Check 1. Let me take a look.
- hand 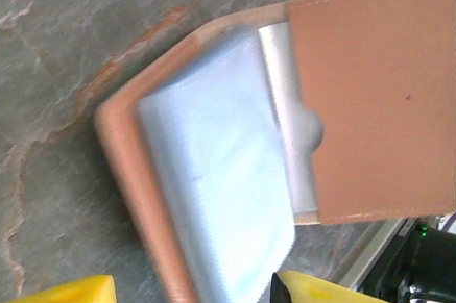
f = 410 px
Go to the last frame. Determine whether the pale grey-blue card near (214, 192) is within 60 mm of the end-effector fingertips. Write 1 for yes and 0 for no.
1
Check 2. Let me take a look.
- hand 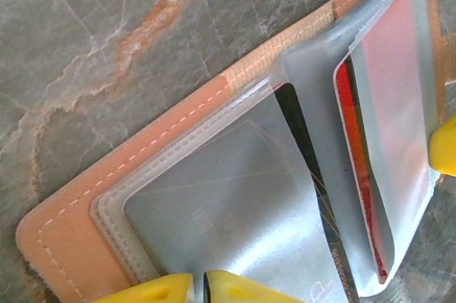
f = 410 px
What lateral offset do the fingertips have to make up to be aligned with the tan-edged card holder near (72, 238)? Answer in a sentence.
Measured left/right from the fingertips, the tan-edged card holder near (72, 238) sits 25 mm left.
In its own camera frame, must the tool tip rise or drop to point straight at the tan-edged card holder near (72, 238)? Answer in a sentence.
In image space, the end effector points at the tan-edged card holder near (72, 238) after moving up.
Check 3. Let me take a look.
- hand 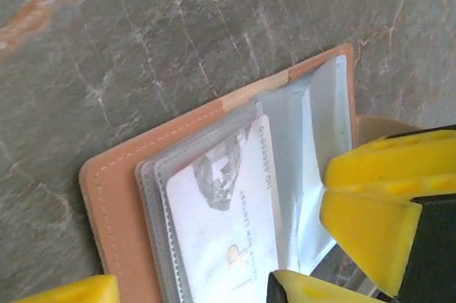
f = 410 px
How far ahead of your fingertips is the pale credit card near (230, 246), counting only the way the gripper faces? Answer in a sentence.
The forward offset of the pale credit card near (230, 246) from the gripper's fingertips along the tool axis is 41 mm.
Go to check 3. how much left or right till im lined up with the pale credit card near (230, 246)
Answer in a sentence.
The horizontal offset in the image from the tool tip to the pale credit card near (230, 246) is 12 mm right.
